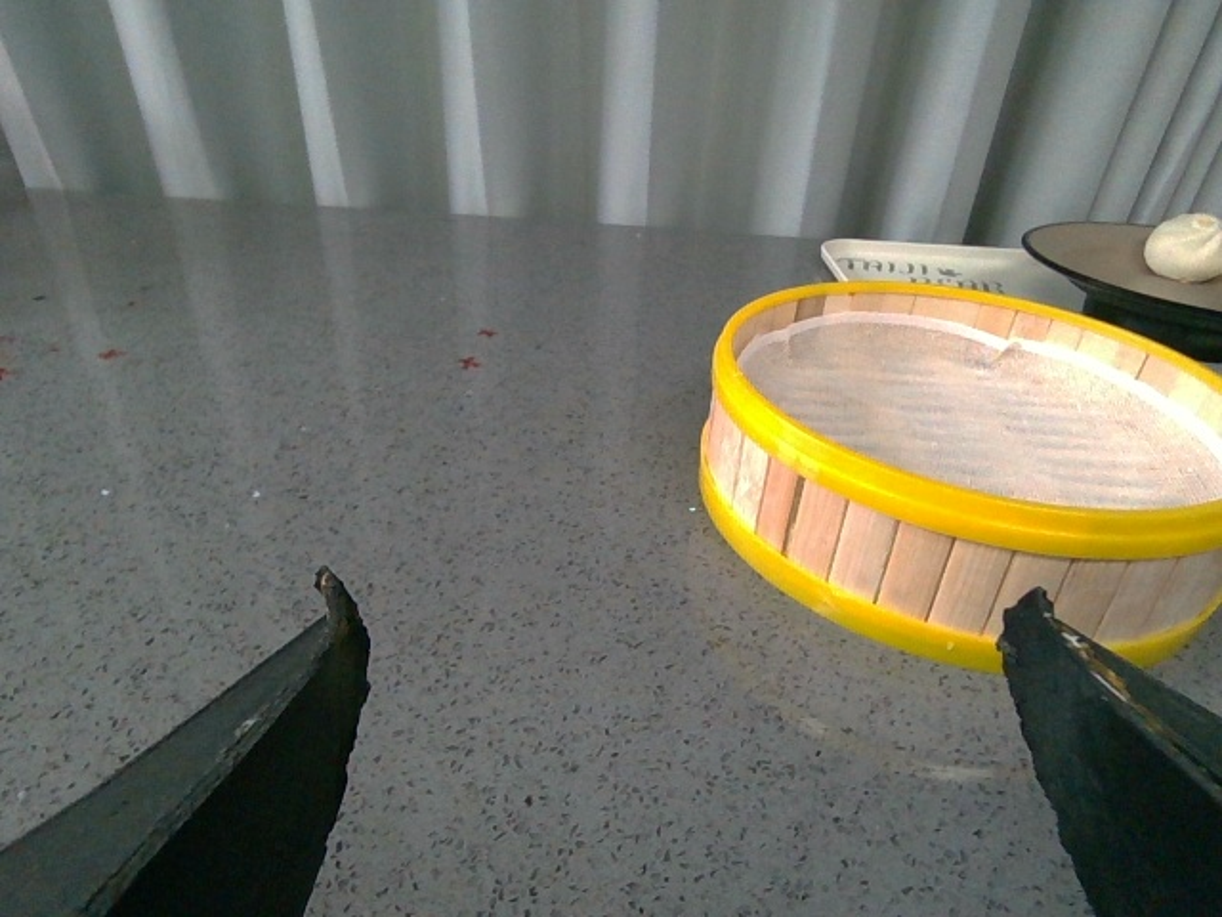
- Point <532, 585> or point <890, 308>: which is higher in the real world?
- point <890, 308>
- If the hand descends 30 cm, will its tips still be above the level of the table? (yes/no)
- no
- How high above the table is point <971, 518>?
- approximately 6.0 cm
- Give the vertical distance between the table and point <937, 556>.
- approximately 4.2 cm
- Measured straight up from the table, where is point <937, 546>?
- approximately 4.6 cm
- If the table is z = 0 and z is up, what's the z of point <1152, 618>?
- approximately 2.2 cm
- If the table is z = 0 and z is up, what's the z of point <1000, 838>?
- approximately 0.0 cm
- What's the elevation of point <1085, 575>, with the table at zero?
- approximately 4.3 cm
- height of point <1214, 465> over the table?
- approximately 3.8 cm
